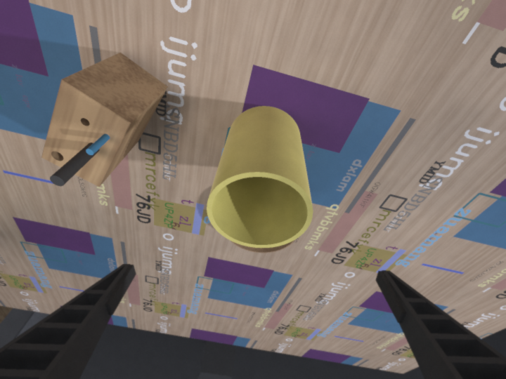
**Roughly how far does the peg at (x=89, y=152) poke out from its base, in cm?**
2 centimeters

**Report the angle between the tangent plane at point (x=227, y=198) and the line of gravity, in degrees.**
0°

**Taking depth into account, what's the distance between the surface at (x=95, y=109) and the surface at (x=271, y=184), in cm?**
15 centimeters

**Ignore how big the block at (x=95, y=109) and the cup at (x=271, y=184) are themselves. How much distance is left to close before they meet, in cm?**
6 centimeters

